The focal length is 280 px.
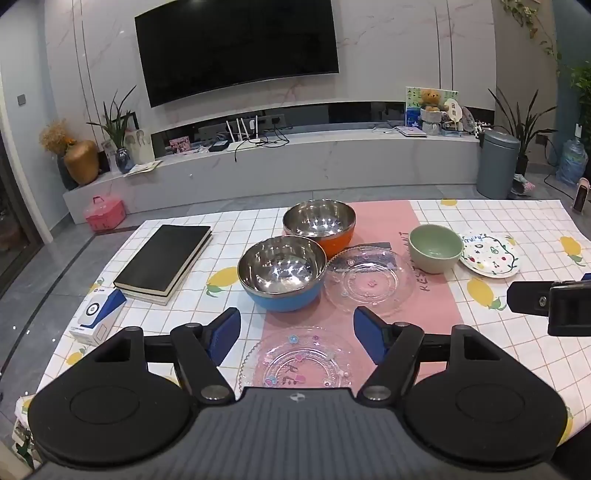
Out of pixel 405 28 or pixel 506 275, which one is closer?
pixel 506 275

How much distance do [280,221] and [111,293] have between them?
0.38m

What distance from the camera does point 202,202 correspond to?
167.4 cm

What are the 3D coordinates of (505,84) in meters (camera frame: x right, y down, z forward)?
(1.466, -1.136, 1.256)

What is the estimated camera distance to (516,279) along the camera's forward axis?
0.37 metres

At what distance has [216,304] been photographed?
42.6 centimetres

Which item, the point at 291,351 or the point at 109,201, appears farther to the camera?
the point at 109,201

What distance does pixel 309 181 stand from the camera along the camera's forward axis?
1580mm

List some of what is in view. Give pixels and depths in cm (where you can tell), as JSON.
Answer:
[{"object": "white-blue box", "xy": [98, 321], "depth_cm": 36.9}, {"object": "black book", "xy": [164, 259], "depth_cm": 49.9}, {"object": "green bowl", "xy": [436, 251]}, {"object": "blue steel bowl", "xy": [282, 275], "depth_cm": 40.6}, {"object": "clear glass plate", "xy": [369, 283]}, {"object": "orange steel bowl", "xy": [320, 225], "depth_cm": 49.8}]

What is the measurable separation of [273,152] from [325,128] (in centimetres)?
40.8

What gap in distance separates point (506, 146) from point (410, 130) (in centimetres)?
61.1

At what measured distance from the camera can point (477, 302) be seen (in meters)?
0.35

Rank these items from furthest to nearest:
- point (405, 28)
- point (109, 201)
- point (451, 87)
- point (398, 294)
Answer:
point (109, 201), point (451, 87), point (405, 28), point (398, 294)

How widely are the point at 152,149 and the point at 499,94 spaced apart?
2.49 metres

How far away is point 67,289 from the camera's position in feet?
3.72

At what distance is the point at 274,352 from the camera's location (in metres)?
0.34

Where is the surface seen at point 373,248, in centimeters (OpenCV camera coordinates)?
(13.8, 0.3, 48.4)

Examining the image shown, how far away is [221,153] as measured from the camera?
4.897 feet
